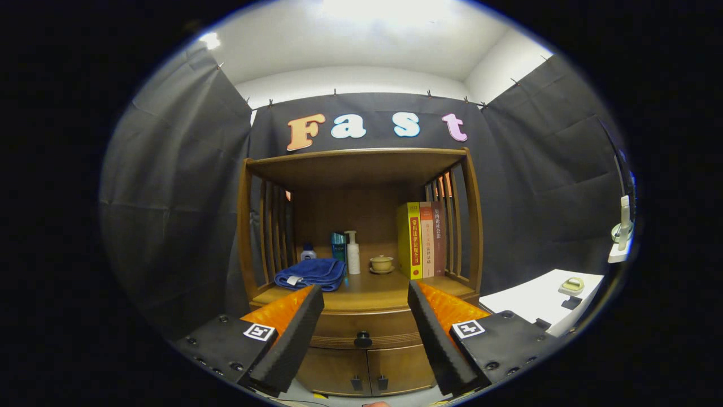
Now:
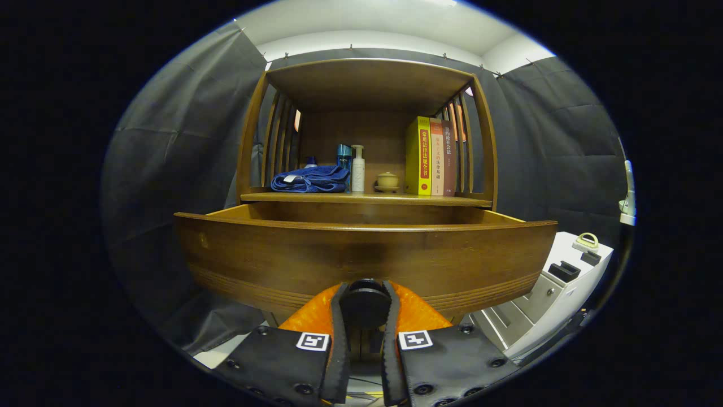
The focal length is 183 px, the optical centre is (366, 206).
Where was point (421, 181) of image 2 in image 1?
[413, 267]
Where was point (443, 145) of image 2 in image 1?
[432, 230]
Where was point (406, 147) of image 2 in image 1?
[397, 228]
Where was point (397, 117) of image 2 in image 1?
[388, 192]
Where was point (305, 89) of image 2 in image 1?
[291, 177]
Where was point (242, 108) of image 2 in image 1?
[230, 172]
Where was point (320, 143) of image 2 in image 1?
[314, 226]
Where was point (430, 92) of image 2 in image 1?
[419, 171]
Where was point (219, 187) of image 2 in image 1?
[220, 256]
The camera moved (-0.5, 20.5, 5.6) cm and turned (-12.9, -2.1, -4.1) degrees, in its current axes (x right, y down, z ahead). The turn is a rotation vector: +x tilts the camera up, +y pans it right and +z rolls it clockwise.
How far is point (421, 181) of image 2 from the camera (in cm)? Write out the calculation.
In image 1: (413, 267)
Lens distortion: too large to triangulate
Depth ≈ 53.8 cm
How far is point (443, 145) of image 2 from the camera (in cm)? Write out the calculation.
In image 1: (432, 230)
Lens distortion: too large to triangulate
Depth ≈ 52.3 cm
